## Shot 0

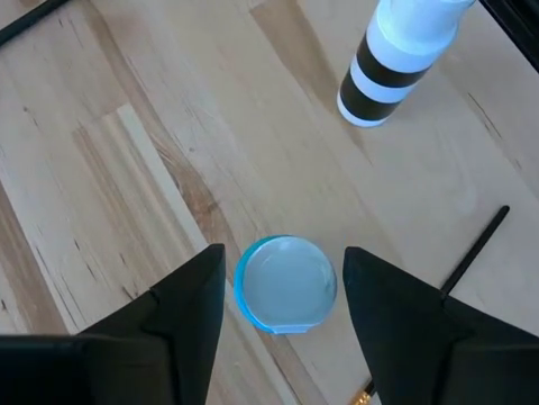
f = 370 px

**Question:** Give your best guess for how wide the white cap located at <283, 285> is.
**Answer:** 0.029 m

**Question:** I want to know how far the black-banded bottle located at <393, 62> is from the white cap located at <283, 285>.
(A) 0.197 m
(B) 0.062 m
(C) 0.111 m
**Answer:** (C)

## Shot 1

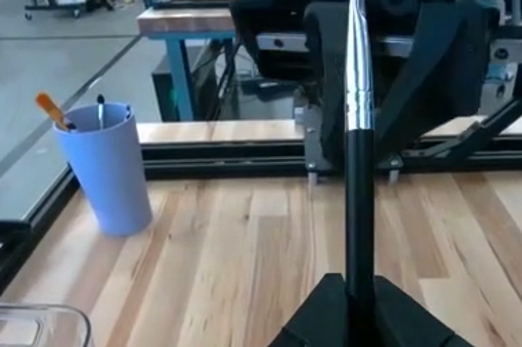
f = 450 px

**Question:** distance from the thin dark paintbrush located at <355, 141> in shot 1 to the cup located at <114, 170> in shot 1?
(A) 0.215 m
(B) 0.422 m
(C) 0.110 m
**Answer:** (B)

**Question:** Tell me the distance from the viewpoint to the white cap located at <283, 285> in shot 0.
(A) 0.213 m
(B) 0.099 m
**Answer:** (B)

